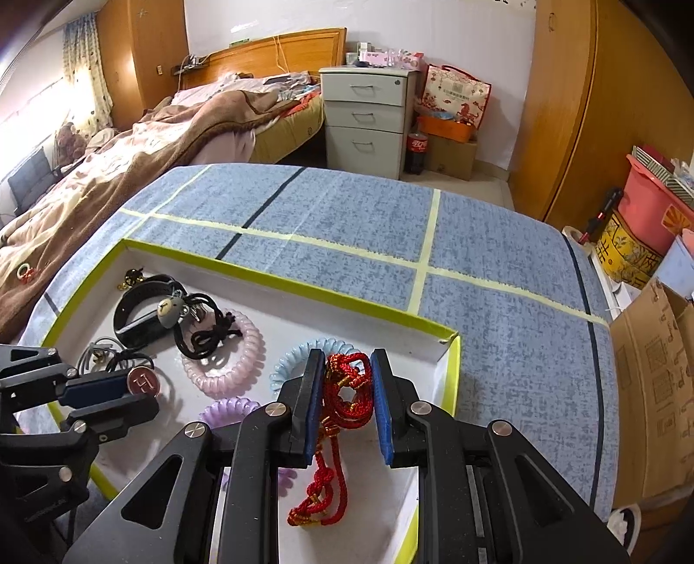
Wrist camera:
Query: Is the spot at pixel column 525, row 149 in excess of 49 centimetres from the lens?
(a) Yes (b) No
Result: (a) Yes
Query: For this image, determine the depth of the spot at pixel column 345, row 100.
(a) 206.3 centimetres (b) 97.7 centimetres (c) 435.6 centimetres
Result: (b) 97.7 centimetres
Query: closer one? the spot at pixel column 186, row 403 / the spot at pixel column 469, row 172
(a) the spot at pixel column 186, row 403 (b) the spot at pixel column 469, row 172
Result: (a) the spot at pixel column 186, row 403
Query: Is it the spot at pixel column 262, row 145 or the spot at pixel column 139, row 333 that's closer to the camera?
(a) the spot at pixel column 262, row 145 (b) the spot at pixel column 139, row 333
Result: (b) the spot at pixel column 139, row 333
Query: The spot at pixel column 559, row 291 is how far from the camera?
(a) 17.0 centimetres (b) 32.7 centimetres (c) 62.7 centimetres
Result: (a) 17.0 centimetres
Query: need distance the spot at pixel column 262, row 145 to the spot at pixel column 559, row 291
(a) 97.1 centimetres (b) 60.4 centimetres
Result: (a) 97.1 centimetres
